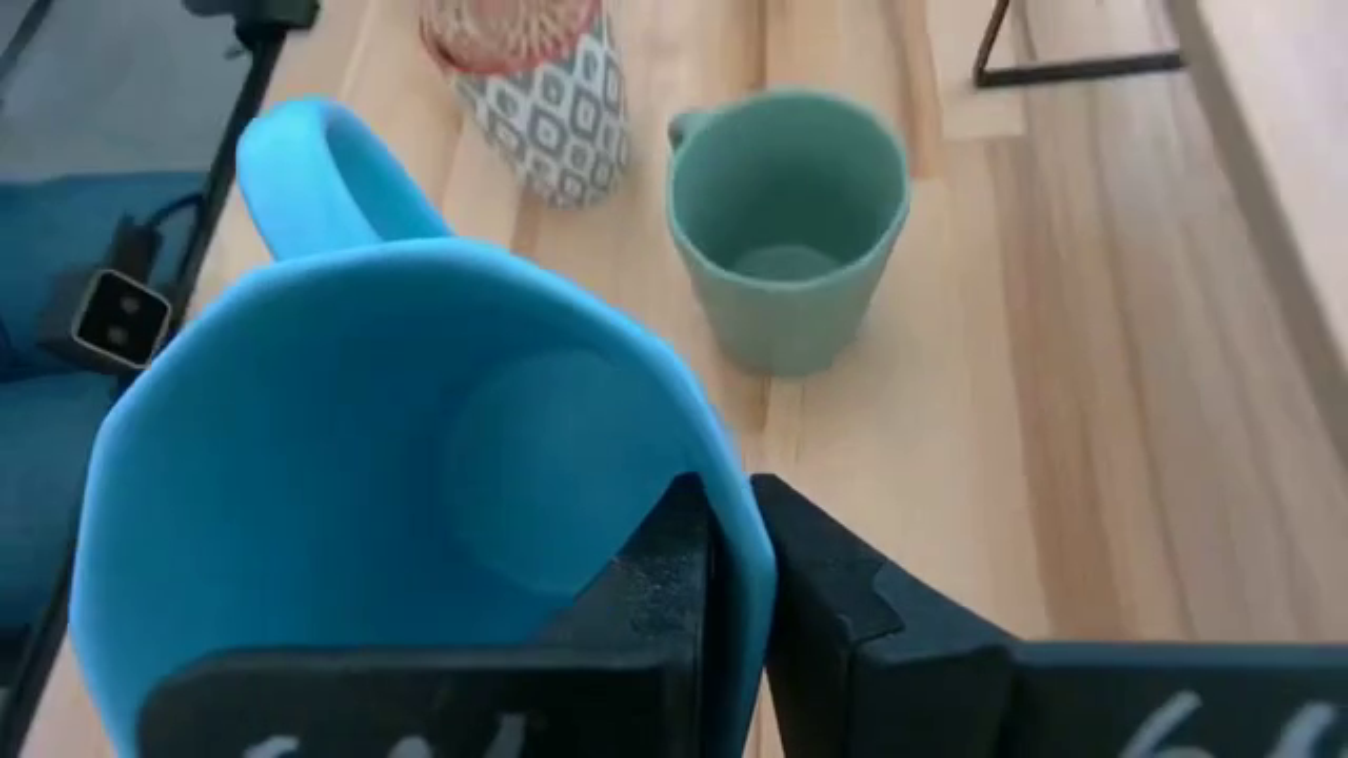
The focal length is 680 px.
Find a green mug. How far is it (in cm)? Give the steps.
Location: (788, 192)
Opposite edges: (787, 91), (787, 375)
Size in the image = 375 - 91 = 284 px
True size ~ 12.0 cm
Depth = focal length * true size / size in the image = 680 * 12.0 / 284 = 28.7 cm
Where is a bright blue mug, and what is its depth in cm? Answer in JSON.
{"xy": [394, 445], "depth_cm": 13.5}
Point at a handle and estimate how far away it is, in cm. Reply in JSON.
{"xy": [333, 198], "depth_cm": 10.4}
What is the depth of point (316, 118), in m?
0.11
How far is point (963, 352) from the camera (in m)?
0.32
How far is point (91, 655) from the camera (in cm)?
8.6
